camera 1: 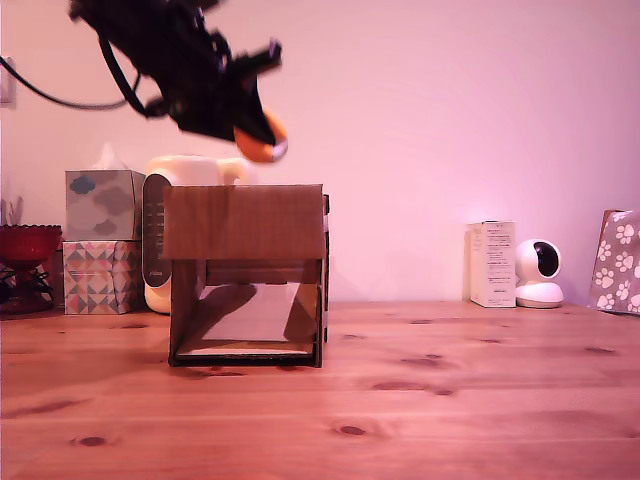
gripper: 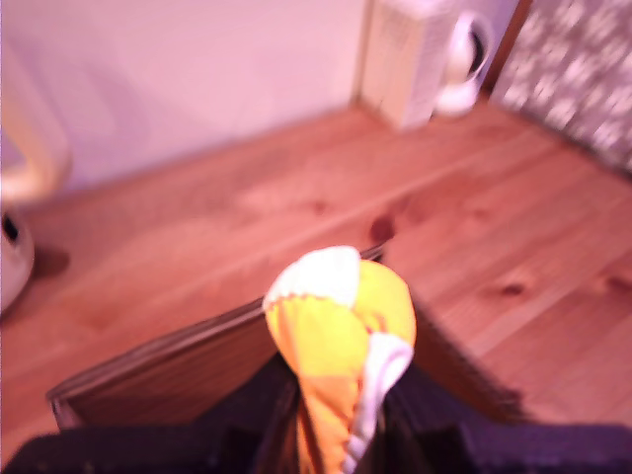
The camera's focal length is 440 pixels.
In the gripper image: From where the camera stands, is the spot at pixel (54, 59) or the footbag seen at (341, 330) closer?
footbag seen at (341, 330)

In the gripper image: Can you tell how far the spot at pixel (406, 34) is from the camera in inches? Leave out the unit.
19.5

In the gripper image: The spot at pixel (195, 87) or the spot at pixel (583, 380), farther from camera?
spot at pixel (195, 87)

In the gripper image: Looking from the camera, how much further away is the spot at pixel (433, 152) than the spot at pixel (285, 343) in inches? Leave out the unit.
18.3

